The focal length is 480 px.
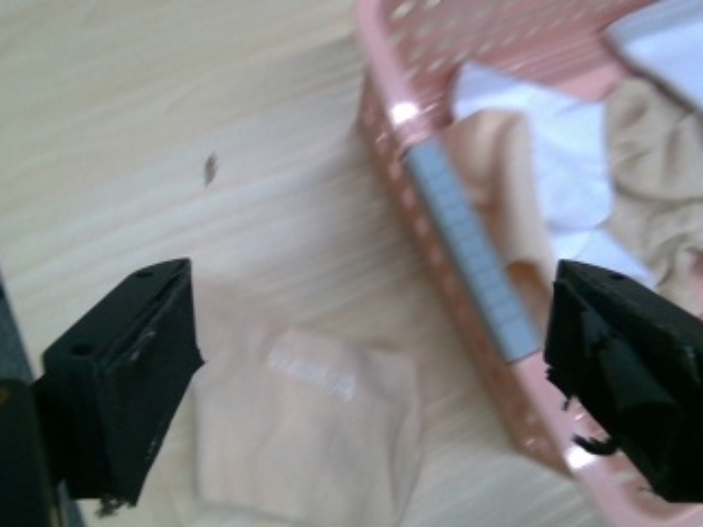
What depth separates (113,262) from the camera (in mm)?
227

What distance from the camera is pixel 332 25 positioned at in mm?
269

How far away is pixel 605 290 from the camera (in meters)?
0.085

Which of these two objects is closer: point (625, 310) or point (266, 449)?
point (625, 310)

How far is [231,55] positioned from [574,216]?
0.643ft

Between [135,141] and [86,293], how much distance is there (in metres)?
0.081

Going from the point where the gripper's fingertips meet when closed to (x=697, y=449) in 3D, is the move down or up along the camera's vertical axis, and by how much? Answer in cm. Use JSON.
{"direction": "down", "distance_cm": 1.8}

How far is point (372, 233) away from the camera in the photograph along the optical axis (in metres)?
0.244

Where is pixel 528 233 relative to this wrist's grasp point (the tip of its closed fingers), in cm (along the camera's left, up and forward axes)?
(-5.8, 1.8, 5.9)

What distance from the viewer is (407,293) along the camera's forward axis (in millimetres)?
240

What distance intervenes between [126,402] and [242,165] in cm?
19.1

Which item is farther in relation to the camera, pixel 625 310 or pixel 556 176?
pixel 556 176

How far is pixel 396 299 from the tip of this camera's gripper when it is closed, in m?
0.126

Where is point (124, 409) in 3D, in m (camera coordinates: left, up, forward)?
(0.034, -0.022, 0.069)

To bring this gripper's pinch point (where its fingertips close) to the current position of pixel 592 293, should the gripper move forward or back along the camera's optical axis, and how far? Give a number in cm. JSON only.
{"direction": "back", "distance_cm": 2.7}

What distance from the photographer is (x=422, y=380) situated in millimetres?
231

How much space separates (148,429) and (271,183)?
0.596 ft

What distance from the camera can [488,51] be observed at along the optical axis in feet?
0.832

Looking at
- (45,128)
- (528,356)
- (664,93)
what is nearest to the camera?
(528,356)

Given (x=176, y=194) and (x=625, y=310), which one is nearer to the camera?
(x=625, y=310)

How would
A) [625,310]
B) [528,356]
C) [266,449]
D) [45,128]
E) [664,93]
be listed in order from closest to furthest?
[625,310]
[528,356]
[266,449]
[45,128]
[664,93]

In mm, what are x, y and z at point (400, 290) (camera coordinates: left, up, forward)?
(-24, -14, 240)

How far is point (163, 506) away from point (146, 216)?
13.5 cm

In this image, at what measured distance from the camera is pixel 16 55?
0.802 feet

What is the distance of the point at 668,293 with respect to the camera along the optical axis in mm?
238

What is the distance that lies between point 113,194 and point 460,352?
190mm

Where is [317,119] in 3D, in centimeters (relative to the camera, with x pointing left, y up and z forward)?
(1.9, 7.7, 25.5)
